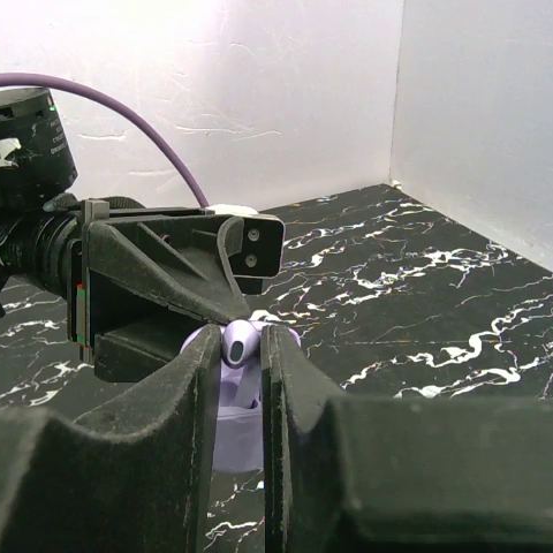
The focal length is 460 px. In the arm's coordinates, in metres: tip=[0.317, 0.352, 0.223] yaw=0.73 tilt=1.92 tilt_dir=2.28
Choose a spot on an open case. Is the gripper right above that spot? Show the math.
Open case: at (236, 436)
Going straight down, the gripper lands at: (242, 331)
Error right in the image ~ -0.003 m
Error up in the image ~ -0.016 m
Image right, in the arm's axes = (cos(yaw), sin(yaw)) = (cos(0.73), sin(0.73)) = (0.745, 0.667)
Image up, in the arm's axes = (-sin(yaw), cos(yaw)) = (-0.667, 0.745)
Move = error right * image right + error up * image up = -0.003 * (0.745, 0.667) + (-0.016) * (-0.667, 0.745) = (0.008, -0.014) m
Target = tip + move = (0.317, 0.352) + (0.008, -0.014) = (0.325, 0.338) m
Distance to move = sqrt(0.008**2 + (-0.014)**2) = 0.016 m
Lined up (within 0.02 m)? 0.016 < 0.02, so yes
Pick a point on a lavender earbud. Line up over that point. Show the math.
Lavender earbud: at (241, 342)
Going straight down, the gripper lands at: (242, 331)
Error right in the image ~ 0.000 m
Error up in the image ~ -0.006 m
Image right, in the arm's axes = (cos(yaw), sin(yaw)) = (cos(0.73), sin(0.73)) = (0.745, 0.667)
Image up, in the arm's axes = (-sin(yaw), cos(yaw)) = (-0.667, 0.745)
Move = error right * image right + error up * image up = 0.000 * (0.745, 0.667) + (-0.006) * (-0.667, 0.745) = (0.004, -0.004) m
Target = tip + move = (0.317, 0.352) + (0.004, -0.004) = (0.321, 0.348) m
Distance to move = sqrt(0.004**2 + (-0.004)**2) = 0.006 m
Lined up already (within 0.02 m)? 0.006 < 0.02, so yes
